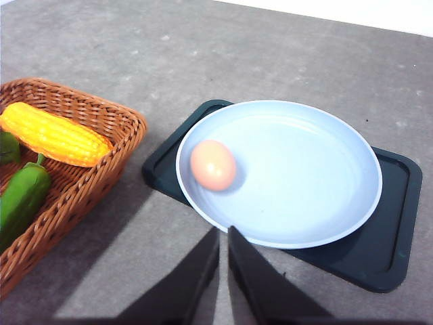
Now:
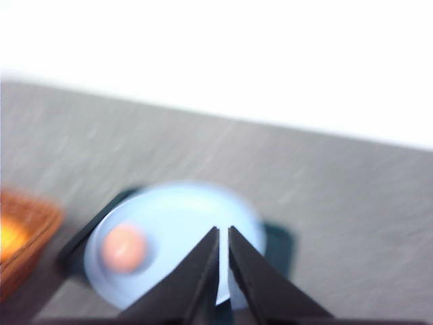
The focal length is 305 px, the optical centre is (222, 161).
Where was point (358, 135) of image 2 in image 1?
out of view
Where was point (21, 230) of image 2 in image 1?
[106, 135]
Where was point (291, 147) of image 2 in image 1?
[410, 57]
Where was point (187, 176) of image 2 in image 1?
[277, 87]
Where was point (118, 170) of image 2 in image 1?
[198, 77]
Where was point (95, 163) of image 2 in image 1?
[173, 69]
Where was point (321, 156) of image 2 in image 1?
out of view
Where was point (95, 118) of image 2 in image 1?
[169, 18]
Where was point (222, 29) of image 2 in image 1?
out of view
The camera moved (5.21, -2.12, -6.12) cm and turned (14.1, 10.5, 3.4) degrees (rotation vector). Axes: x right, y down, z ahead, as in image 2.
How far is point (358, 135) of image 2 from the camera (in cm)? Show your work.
Same point in image 1: out of view, so can't triangulate
Estimated depth ≈ 67.4 cm
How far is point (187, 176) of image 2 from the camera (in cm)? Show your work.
Same point in image 1: (277, 87)
Lens distortion: small
Without the rotation = (277, 87) rotated by (-14.1, -10.5, -3.4) degrees = (217, 163)
Disparity in x = 217 - 187 = 30 px
Pixels from centre = 217 - 222 = -5 px
Depth = (focal length × move right - pixels from centre × move ahead) / disparity = (305 × 5.21 - (-5) × (-6.12)) / 30 = (1589.05 - 30.6) / 30 = 1558.45 / 30 = 51.9 cm
